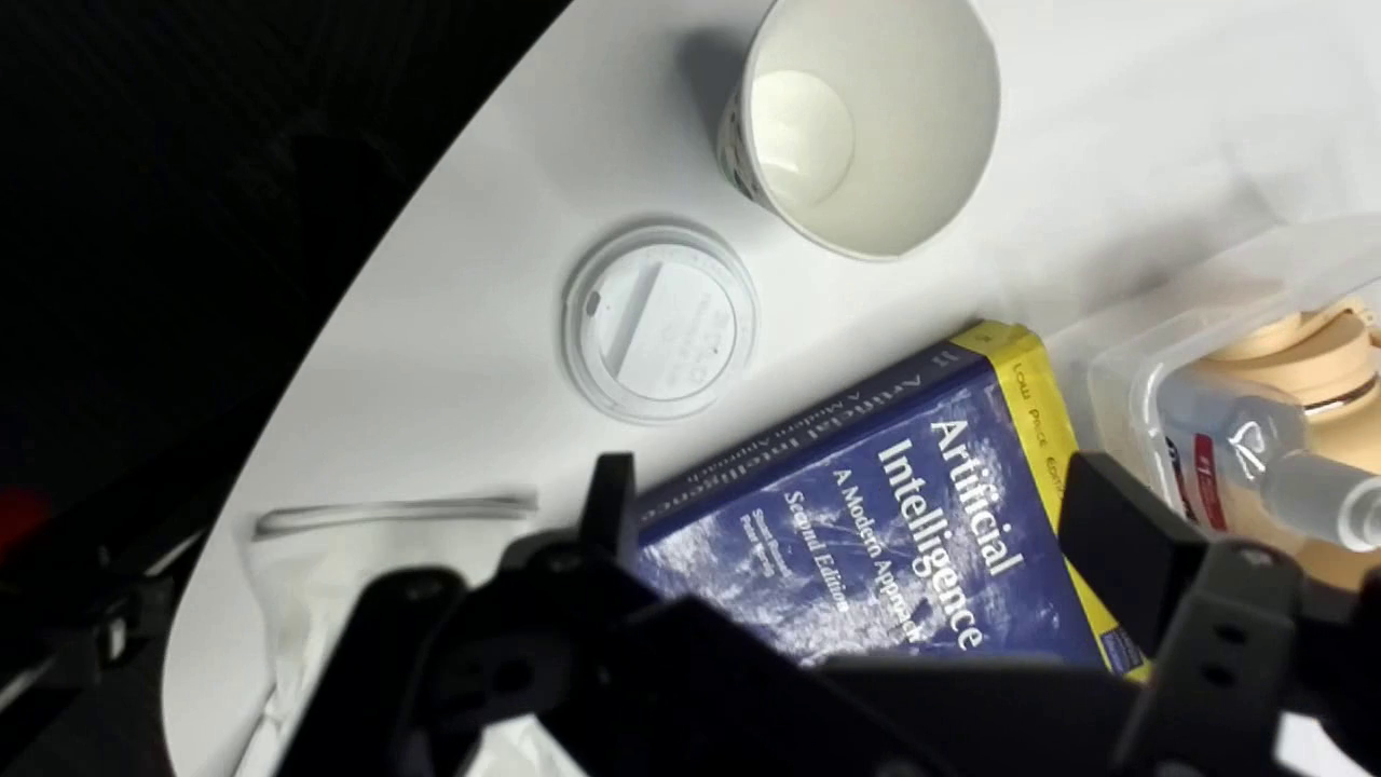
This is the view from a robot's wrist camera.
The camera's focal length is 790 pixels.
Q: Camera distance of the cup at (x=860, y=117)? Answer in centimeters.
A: About 32.6 cm.
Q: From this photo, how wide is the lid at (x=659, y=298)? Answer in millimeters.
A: Somewhere near 84 mm.
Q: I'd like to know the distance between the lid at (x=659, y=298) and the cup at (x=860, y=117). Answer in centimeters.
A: 11.2 cm
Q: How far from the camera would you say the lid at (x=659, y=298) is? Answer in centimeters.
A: Around 34.6 cm.
